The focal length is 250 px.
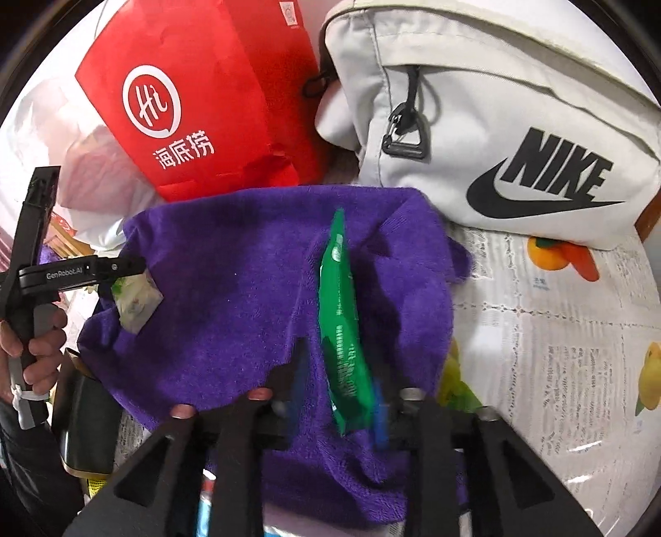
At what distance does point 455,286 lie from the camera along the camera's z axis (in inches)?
6.47

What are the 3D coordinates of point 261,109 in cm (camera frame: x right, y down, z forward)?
(-5.5, -12.6, 15.1)

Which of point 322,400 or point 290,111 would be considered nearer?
point 322,400

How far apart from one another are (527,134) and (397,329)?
14.1cm

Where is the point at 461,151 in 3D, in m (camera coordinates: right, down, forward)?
(0.078, -0.080, 0.129)

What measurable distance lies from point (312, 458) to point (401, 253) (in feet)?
0.421

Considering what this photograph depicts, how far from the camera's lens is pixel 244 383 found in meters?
0.154

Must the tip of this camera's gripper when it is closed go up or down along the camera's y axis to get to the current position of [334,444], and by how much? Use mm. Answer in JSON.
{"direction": "down", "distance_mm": 48}

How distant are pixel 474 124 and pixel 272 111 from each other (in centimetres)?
14.1

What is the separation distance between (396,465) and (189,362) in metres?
0.166

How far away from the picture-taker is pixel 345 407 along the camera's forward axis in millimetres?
110

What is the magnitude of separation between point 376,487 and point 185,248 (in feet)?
0.886

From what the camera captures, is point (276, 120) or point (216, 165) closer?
point (276, 120)

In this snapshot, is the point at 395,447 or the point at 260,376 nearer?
the point at 395,447

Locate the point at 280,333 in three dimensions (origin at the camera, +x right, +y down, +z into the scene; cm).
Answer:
(-3.7, 3.5, 16.6)

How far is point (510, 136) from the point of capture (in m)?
0.107

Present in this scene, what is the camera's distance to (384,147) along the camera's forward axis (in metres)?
0.154

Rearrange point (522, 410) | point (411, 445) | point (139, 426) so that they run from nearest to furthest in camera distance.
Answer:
1. point (411, 445)
2. point (522, 410)
3. point (139, 426)

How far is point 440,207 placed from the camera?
0.552 feet

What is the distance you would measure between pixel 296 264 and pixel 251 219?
70mm

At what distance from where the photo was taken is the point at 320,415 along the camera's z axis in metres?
0.129

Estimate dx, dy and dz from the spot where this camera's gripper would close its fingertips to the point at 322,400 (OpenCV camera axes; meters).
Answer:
(-0.009, 0.031, 0.004)

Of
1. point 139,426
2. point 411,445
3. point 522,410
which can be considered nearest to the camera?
point 411,445

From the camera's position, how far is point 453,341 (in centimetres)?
14.6

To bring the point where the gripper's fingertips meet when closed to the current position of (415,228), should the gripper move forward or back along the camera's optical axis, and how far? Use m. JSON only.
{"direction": "forward", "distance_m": 0.019}

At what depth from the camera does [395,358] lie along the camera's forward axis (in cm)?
11.3

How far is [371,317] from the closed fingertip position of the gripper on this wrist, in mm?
25
